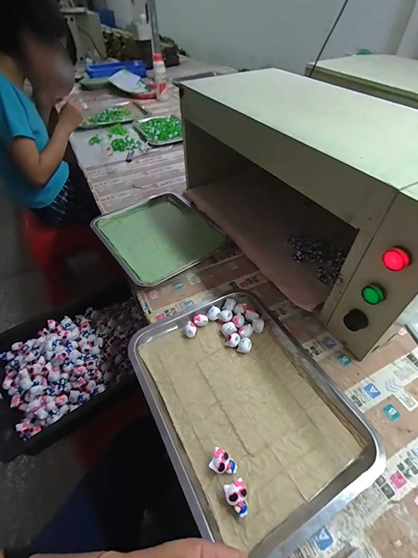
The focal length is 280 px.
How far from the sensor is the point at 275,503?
34.3 cm

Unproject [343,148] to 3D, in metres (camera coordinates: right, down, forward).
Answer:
(0.190, -0.184, 0.394)

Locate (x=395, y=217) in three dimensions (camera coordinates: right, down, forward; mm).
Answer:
(221, -73, 331)

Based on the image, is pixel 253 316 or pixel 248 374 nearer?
pixel 248 374

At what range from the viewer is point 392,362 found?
1.544 feet

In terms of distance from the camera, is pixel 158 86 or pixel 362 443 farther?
pixel 158 86

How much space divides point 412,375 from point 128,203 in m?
0.767

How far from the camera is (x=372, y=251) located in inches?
14.77

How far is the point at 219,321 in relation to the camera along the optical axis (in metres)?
0.514

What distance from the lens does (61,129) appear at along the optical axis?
0.979 m

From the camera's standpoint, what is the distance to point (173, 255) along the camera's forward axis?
0.638 metres

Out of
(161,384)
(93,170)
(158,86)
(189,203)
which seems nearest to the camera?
(161,384)

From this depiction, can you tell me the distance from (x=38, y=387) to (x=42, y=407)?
0.143ft

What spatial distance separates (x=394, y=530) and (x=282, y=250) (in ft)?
1.564

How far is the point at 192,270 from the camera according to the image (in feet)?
1.999

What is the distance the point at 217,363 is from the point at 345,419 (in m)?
0.204

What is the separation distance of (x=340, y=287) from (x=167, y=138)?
99.1 centimetres

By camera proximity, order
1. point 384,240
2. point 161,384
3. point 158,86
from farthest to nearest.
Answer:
point 158,86, point 161,384, point 384,240

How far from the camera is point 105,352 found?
662mm

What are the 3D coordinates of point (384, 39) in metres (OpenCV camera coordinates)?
(1.095, -1.499, 1.751)

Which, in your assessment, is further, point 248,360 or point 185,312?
point 185,312

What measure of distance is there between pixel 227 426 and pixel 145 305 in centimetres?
26.7

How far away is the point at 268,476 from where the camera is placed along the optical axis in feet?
1.188
